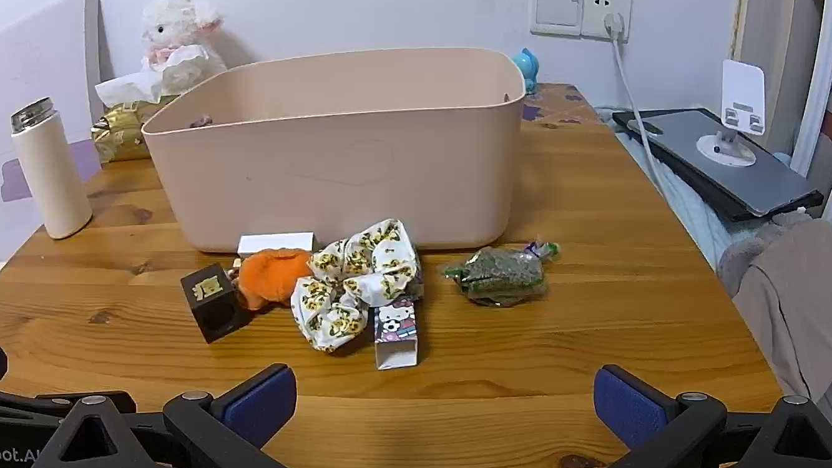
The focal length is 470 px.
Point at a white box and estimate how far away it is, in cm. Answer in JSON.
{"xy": [276, 243], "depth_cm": 31.3}
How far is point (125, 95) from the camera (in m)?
0.529
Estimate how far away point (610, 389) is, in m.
0.118
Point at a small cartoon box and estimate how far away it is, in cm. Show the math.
Pixel: (395, 333)
Endpoints: (392, 304), (398, 368)
Size in the image = sqrt((398 - 392)^2 + (368 - 304)^2) = 64 px
True size: about 3.7 cm
Distance from the camera = focal length * true size / size in the image = 470 * 3.7 / 64 = 27.2 cm
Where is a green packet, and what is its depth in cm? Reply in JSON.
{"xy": [498, 278], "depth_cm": 28.9}
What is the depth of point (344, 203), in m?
0.311
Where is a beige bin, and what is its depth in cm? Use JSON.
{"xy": [343, 172], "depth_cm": 29.5}
